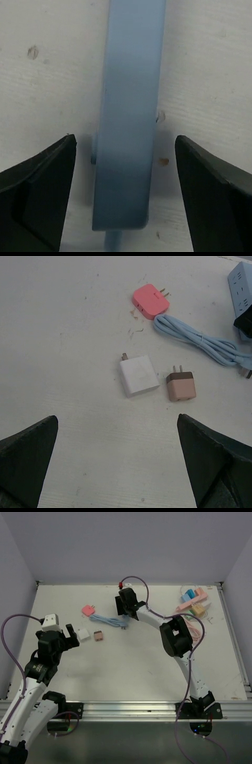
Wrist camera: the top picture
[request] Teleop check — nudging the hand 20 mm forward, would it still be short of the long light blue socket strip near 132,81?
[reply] Nope.
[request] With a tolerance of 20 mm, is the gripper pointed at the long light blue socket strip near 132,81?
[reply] Nope.
